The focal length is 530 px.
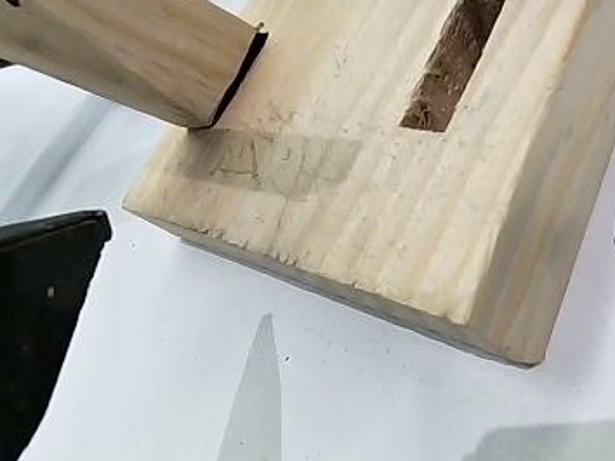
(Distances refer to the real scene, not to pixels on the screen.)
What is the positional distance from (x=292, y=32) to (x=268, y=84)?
0.021m

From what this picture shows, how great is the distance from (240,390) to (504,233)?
0.088 meters

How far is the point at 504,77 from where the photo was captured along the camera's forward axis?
0.097 meters

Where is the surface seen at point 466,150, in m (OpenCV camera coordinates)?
(0.030, -0.015, 0.095)

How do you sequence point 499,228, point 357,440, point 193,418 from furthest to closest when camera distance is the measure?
point 193,418
point 357,440
point 499,228

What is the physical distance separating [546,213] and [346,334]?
0.056 meters

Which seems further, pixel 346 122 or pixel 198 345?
pixel 198 345

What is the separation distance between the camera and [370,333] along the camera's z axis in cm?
12.1

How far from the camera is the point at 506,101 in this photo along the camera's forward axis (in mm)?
94

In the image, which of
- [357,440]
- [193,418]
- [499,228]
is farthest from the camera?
[193,418]

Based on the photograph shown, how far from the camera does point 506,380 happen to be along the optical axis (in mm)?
97

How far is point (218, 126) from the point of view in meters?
0.175

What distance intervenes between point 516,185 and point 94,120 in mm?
316

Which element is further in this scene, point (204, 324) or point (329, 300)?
point (204, 324)

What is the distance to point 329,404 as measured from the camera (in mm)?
123

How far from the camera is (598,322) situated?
0.298ft

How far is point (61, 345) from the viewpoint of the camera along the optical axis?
8.9 centimetres

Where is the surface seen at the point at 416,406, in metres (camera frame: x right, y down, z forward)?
(0.022, 0.035, 0.107)

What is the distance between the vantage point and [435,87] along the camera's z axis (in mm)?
112

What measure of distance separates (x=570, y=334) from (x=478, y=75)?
5.2 cm

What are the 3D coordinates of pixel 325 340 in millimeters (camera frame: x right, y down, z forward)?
(5, 27, 131)

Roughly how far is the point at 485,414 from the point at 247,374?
2.71 inches

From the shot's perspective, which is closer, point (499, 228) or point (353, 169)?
point (499, 228)
